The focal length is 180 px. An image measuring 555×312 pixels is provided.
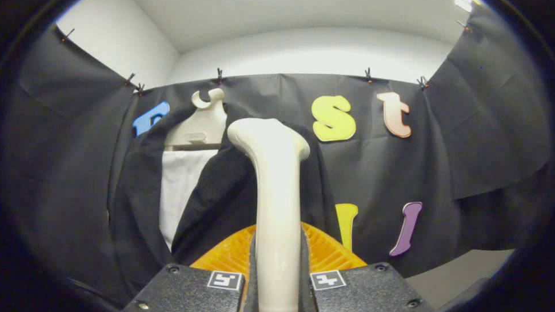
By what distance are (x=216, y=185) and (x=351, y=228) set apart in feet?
1.926

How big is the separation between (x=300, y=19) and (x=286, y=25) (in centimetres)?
15.5

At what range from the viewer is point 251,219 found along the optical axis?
0.721 feet

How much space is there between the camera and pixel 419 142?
686 mm

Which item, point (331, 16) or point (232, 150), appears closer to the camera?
point (232, 150)

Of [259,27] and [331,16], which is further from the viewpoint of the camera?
[259,27]

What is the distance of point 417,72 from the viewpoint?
0.787m

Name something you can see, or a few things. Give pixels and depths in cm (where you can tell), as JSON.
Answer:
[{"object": "dark jacket", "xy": [219, 199], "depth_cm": 21.6}, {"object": "white panel", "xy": [179, 187], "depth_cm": 24.5}, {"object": "cream-white garment steamer", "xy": [276, 210]}, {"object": "cream hanger", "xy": [204, 122]}]

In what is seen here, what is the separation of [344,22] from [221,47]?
1197 mm

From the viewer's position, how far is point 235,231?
214 millimetres

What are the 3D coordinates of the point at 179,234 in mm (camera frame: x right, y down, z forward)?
(-132, 123, 201)

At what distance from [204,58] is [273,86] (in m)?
1.107

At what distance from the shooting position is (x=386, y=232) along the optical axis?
587mm

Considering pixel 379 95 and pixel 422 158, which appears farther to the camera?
pixel 379 95

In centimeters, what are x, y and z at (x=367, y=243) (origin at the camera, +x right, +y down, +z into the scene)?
(34.9, 39.8, 57.7)

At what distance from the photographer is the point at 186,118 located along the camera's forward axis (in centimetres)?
32.0

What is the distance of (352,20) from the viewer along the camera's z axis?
1057mm

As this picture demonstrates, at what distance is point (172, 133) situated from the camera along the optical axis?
30.0 centimetres
